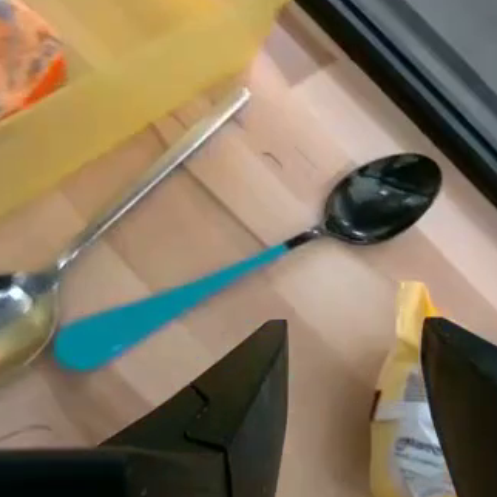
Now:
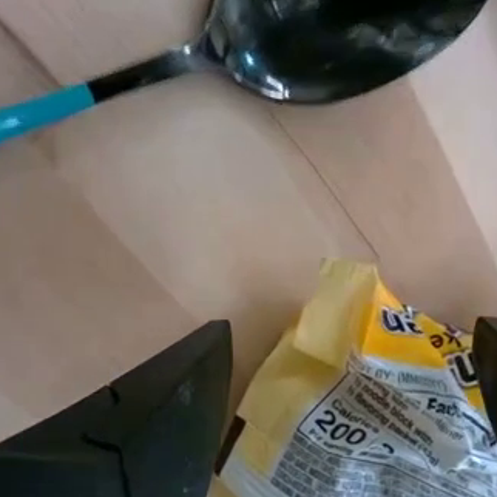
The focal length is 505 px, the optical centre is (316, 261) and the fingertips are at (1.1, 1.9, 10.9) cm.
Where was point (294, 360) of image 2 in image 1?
[399, 350]
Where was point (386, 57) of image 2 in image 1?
[408, 210]
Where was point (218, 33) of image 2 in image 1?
[331, 216]
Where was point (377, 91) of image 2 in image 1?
[406, 232]
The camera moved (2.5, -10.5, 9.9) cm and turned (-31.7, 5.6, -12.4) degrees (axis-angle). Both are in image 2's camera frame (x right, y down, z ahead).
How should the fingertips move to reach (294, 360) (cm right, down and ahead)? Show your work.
Same point in image 1: (399, 350)
Lens distortion: small
Without the rotation = (399, 350) rotated by (31.7, -5.6, 12.4) degrees = (361, 74)
Parallax in y = 74 - 360 = -286 px
Pixels from centre = 74 - 261 = -187 px
Depth = (focal length * move down - pixels from centre * move ahead) / parallax = (505 * (-10.5) - (-187) * 9.9) / (-286) = (-5302.5 - (-1851.3)) / (-286) = -3451.2 / (-286) = 12.1 cm
Right of the camera = (x - centre x) * depth / focal length = (294 - 316) * 12.1 / 505 = -0.5 cm
Down from the camera = (y - centre y) * depth / focal length = (360 - 261) * 12.1 / 505 = 2.4 cm
From the fingertips = (right, down, depth) - fingertips = (-0.5, 2.4, 12.1) - (1.1, 1.9, 10.9) = (-1.6, 0.5, 1.2) cm
Would closing now pinch that exact spot? maybe
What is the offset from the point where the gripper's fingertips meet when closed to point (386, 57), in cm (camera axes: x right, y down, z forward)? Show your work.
Same point in image 1: (408, 210)
Lens distortion: small
Without the rotation = (408, 210) rotated by (31.7, -5.6, 12.4) degrees = (418, -96)
Parallax in y = -96 - 57 = -153 px
Pixels from centre = -96 - 261 = -357 px
Depth = (focal length * move down - pixels from centre * move ahead) / parallax = (505 * (-10.5) - (-357) * 9.9) / (-153) = (-5302.5 - (-3534.3)) / (-153) = -1768.2 / (-153) = 11.6 cm
Right of the camera = (x - centre x) * depth / focal length = (386 - 316) * 11.6 / 505 = 1.6 cm
Down from the camera = (y - centre y) * depth / focal length = (57 - 261) * 11.6 / 505 = -4.7 cm
From the fingertips = (right, down, depth) - fingertips = (1.6, -4.7, 11.6) - (1.1, 1.9, 10.9) = (0.5, -6.6, 0.7) cm
Would closing now pinch that exact spot? no
